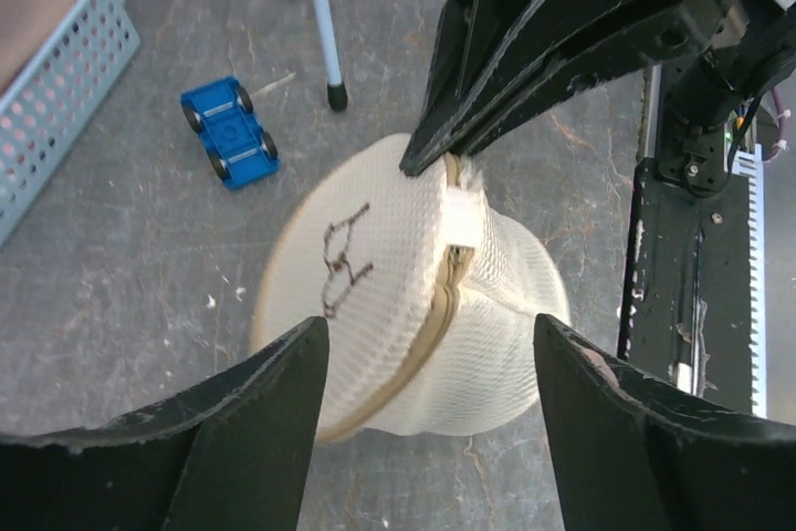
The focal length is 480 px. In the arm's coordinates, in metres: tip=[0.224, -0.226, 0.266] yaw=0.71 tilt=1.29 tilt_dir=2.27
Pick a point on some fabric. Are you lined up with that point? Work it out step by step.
Fabric: pixel (426, 276)
Going straight down, the gripper lands at: (427, 349)
Offset right in the picture ≈ -0.001 m
Offset up in the picture ≈ 0.023 m
Picture right, in the arm's axes = (cos(yaw), sin(yaw)) = (cos(0.71), sin(0.71)) = (0.758, 0.652)
Picture up, in the arm's axes = (-sin(yaw), cos(yaw)) = (-0.652, 0.758)
Move = offset right × picture right + offset up × picture up = -0.001 × (0.758, 0.652) + 0.023 × (-0.652, 0.758) = (-0.016, 0.017) m
Target = tip + move = (0.224, -0.226) + (-0.016, 0.017) = (0.208, -0.209) m
Length of the move = √((-0.016)² + 0.017²) = 0.023 m
Lined up (within 0.02 m)? 0.023 ≥ 0.02, so no
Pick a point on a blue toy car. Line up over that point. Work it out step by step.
Blue toy car: pixel (240, 148)
Going straight down, the gripper lands at: (427, 349)
Offset right in the picture ≈ -0.168 m
Offset up in the picture ≈ 0.229 m
Picture right, in the arm's axes = (cos(yaw), sin(yaw)) = (cos(0.71), sin(0.71)) = (0.758, 0.652)
Picture up, in the arm's axes = (-sin(yaw), cos(yaw)) = (-0.652, 0.758)
Move = offset right × picture right + offset up × picture up = -0.168 × (0.758, 0.652) + 0.229 × (-0.652, 0.758) = (-0.277, 0.064) m
Target = tip + move = (0.224, -0.226) + (-0.277, 0.064) = (-0.053, -0.162) m
Length of the move = √((-0.277)² + 0.064²) = 0.284 m
Lined up before the move (within 0.02 m)? 0.284 ≥ 0.02, so no
